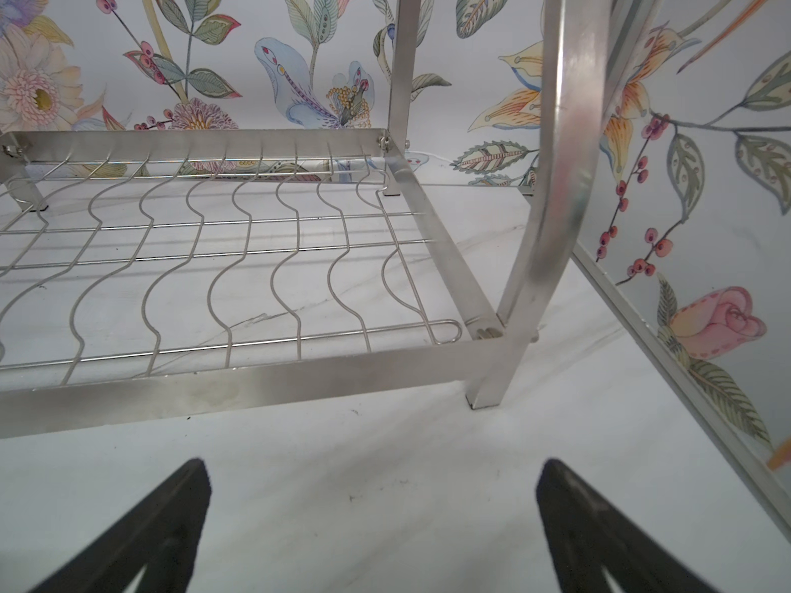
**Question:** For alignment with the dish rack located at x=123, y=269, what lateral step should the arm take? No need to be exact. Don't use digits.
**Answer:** Twenty centimetres left

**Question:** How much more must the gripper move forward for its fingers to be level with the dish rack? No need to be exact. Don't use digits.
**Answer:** Nineteen centimetres

